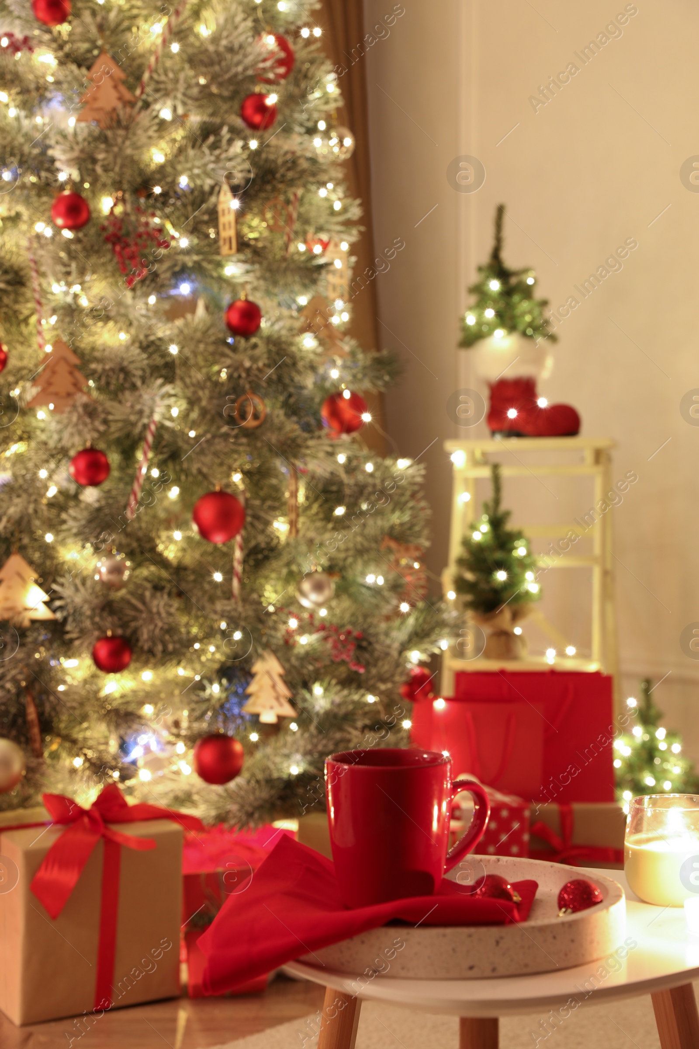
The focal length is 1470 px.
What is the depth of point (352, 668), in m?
2.181
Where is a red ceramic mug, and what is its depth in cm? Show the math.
Pixel: (394, 822)
Edge pixels: (369, 904), (417, 751)
Size in pixels = sqrt((417 - 369)**2 + (904 - 751)**2) = 160 px
True size ~ 11.1 cm
Distance from the camera = focal length * true size / size in pixels = 1470 * 11.1 / 160 = 102.0 cm
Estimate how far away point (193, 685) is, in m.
2.083
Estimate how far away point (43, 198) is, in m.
2.077
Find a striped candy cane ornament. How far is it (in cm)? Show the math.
Pixel: (238, 557)
Edge pixels: (235, 600), (243, 489)
Size in pixels = sqrt((243 - 235)**2 + (600 - 489)**2) = 111 px
True size ~ 15.9 cm
Distance from the camera = focal length * true size / size in pixels = 1470 * 15.9 / 111 = 210.6 cm
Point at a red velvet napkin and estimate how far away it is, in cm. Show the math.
Pixel: (321, 916)
Edge pixels: (208, 929), (534, 887)
Size in pixels = sqrt((534 - 208)**2 + (929 - 887)**2) = 329 px
True size ~ 22.0 cm
Distance from the camera = focal length * true size / size in pixels = 1470 * 22.0 / 329 = 98.3 cm
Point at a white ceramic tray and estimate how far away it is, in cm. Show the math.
Pixel: (490, 941)
Edge pixels: (302, 960), (623, 910)
Size in pixels = sqrt((623 - 302)**2 + (960 - 910)**2) = 325 px
True size ~ 21.2 cm
Distance from the camera = focal length * true size / size in pixels = 1470 * 21.2 / 325 = 95.9 cm
